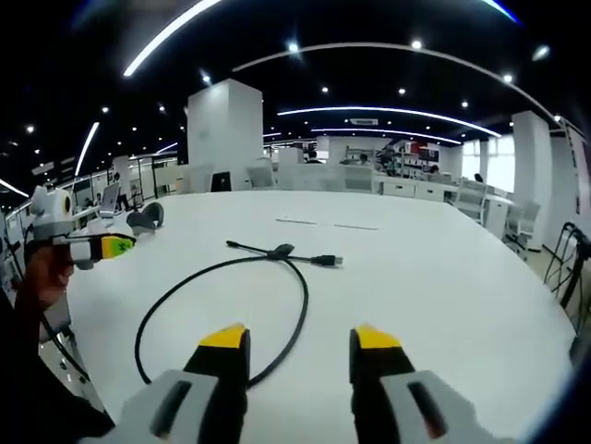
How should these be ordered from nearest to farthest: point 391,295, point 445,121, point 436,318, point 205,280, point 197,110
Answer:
point 436,318
point 391,295
point 205,280
point 197,110
point 445,121

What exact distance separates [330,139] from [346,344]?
6.433 m

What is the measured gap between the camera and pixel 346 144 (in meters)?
5.411

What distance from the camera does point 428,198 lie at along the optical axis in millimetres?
1954

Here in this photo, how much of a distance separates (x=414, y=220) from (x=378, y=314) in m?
0.462

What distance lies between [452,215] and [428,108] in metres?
4.970

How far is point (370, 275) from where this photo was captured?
0.925 ft

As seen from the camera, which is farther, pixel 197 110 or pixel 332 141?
pixel 332 141

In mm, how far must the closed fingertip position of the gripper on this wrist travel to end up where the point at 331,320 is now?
87

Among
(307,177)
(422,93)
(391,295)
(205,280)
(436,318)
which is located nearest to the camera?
(436,318)

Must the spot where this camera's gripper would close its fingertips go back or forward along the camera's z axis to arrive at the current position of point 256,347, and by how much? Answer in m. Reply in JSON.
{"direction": "forward", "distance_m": 0.038}

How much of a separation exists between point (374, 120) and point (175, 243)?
6.215 meters

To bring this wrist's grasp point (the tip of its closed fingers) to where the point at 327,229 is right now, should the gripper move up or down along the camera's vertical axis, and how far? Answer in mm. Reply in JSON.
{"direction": "up", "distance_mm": 68}

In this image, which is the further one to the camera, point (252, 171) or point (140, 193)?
point (140, 193)

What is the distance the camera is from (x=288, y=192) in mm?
1104

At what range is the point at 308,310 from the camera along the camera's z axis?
0.714ft

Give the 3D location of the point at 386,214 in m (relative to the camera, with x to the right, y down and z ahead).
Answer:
(0.307, -0.072, 0.622)

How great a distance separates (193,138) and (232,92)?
1.019m

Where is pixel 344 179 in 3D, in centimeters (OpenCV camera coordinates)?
(30.4, -35.4, 119.3)

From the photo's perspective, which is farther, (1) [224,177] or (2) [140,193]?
(2) [140,193]

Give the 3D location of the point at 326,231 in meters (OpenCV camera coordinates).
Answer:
(0.070, -0.008, 0.470)

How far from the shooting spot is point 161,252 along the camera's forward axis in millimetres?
377

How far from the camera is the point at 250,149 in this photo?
120.02 inches

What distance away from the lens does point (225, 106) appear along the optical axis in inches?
92.08

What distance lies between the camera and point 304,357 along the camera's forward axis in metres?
0.154

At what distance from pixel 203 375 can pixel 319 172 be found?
1.253 meters

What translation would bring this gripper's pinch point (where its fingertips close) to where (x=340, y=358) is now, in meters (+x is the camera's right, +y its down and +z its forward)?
(0.028, 0.058, 0.023)
